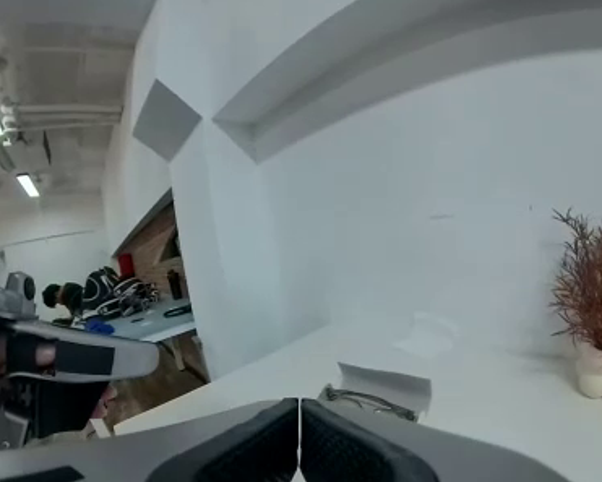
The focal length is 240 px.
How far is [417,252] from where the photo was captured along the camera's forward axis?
51.4cm

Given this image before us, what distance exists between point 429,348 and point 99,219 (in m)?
6.21

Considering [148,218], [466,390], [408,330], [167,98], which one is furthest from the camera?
[148,218]

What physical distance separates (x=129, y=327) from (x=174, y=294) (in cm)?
56.8

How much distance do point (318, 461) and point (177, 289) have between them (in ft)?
5.79

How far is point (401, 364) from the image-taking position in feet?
1.41

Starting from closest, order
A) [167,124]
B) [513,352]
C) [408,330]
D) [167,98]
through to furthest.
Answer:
[513,352] → [408,330] → [167,98] → [167,124]

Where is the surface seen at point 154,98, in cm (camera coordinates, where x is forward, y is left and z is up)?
(73.0, 49.3, 50.0)

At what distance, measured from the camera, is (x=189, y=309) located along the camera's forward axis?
1206mm

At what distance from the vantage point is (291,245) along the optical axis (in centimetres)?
79.9

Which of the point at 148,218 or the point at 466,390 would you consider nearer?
the point at 466,390

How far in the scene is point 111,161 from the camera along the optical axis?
3060 millimetres

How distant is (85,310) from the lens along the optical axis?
3.940ft

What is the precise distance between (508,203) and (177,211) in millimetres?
1120

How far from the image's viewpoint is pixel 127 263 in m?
3.13

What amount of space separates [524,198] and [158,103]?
1052 millimetres

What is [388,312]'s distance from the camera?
0.57 meters

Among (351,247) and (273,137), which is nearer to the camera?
(351,247)

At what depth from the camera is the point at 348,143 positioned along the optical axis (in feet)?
2.01

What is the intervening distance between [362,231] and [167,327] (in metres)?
0.95

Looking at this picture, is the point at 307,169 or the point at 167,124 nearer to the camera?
the point at 307,169

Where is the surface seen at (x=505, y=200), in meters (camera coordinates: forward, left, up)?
(0.381, -0.378, 0.087)

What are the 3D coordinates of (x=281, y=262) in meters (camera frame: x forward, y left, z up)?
(0.841, 0.067, -0.072)
